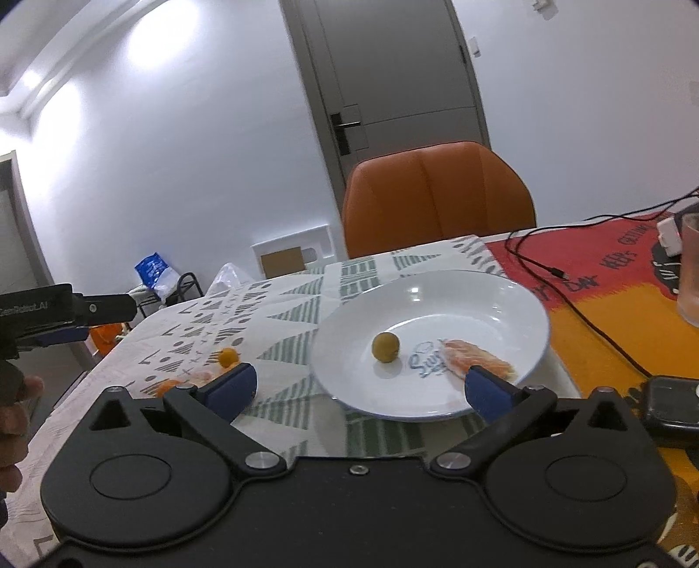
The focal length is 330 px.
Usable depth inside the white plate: 0.034 metres
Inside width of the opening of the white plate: 0.193 metres
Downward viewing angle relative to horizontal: 24°
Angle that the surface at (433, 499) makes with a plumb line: 69°
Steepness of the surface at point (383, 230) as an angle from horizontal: 67°
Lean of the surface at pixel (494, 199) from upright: 16°
